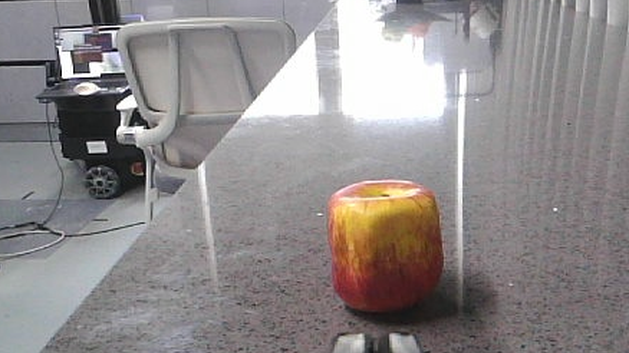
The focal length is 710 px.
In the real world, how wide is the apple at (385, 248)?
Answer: I'd estimate 61 millimeters.
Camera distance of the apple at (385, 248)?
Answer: 367 millimeters, roughly.
